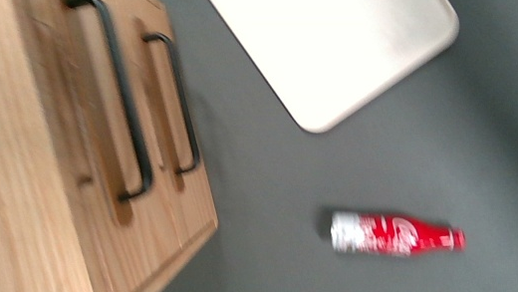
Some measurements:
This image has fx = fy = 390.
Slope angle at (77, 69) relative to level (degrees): 89 degrees
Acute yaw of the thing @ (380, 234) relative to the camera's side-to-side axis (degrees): 2 degrees
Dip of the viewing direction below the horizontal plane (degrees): 82 degrees
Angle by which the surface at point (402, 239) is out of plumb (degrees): 70 degrees
